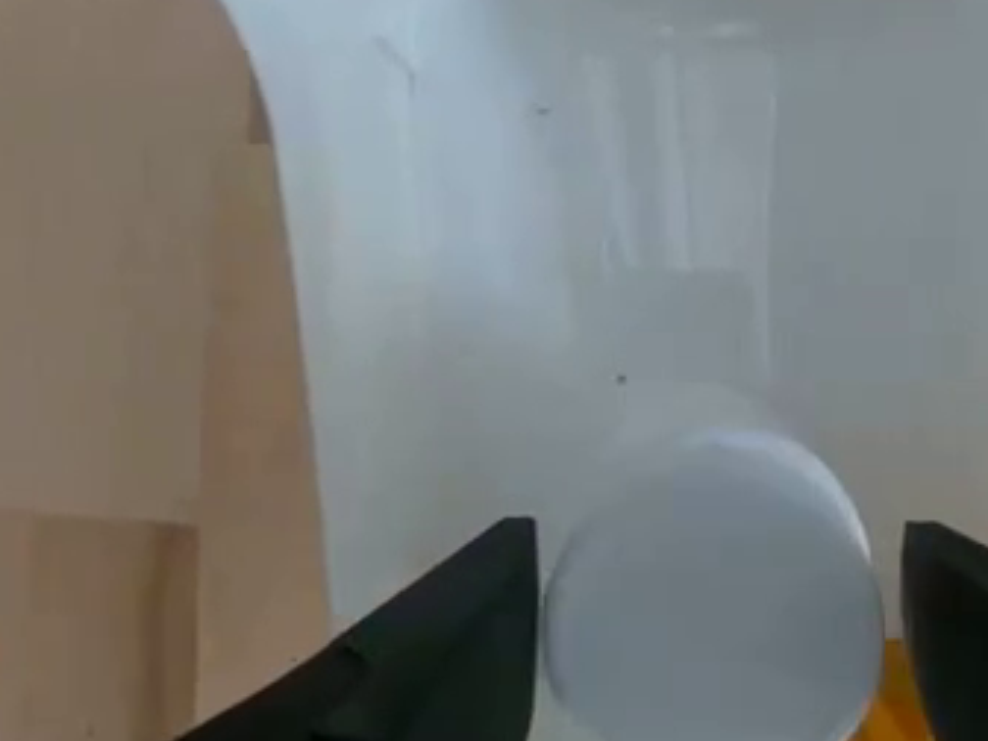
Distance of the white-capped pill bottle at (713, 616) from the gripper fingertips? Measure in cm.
~1.8 cm
